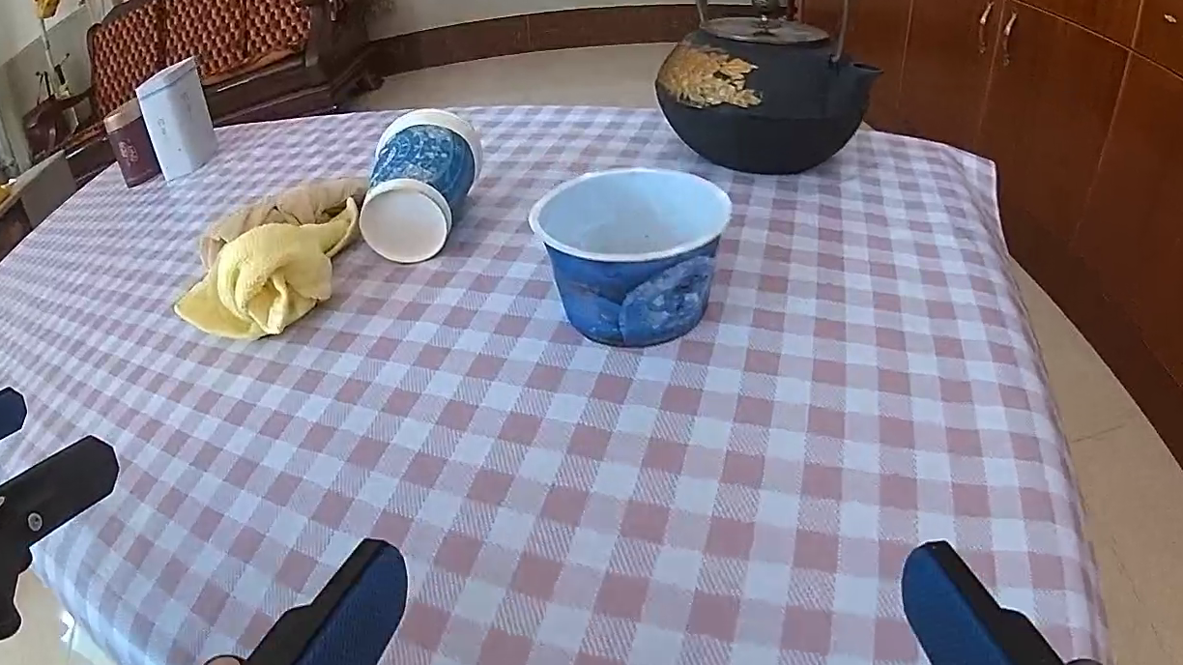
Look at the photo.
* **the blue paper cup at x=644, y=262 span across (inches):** 3
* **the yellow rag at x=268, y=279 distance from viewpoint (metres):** 0.24
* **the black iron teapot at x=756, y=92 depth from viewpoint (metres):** 0.32
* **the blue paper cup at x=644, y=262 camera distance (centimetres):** 22
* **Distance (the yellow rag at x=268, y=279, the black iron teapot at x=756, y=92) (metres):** 0.29
